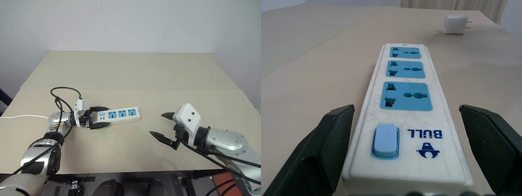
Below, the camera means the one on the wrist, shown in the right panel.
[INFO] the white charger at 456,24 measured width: 47 mm
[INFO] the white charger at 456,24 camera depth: 342 mm
